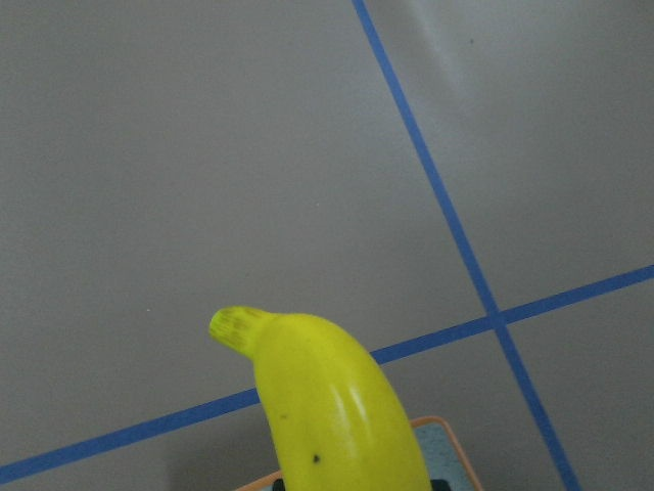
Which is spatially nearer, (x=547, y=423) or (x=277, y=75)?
(x=547, y=423)

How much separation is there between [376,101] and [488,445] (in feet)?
0.920

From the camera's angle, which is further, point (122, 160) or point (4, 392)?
point (122, 160)

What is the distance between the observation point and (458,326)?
0.345 metres

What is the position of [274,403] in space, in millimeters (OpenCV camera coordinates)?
(-16, 48, 147)

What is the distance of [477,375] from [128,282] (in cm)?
25.4

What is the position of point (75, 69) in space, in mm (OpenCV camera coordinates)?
(-207, -147, 390)

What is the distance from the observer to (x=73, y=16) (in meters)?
0.407

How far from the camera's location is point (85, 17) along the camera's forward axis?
1.339 feet

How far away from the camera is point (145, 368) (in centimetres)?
31.5

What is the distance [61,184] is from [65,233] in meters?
0.040

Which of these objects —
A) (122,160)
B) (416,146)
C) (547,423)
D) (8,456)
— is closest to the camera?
(8,456)

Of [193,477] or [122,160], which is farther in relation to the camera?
[122,160]

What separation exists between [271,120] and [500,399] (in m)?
0.275

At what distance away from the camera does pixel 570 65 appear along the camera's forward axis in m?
0.442

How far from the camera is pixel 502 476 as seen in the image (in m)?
0.312

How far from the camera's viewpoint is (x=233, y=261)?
1.136 ft

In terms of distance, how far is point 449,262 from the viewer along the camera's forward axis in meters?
0.362

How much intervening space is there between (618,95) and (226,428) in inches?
17.32

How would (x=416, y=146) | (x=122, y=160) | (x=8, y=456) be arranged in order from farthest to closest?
(x=416, y=146) > (x=122, y=160) > (x=8, y=456)

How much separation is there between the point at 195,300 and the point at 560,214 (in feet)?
0.963

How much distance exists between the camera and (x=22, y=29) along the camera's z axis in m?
0.398

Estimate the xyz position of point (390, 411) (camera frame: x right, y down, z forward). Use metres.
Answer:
(0.018, 0.046, 0.132)
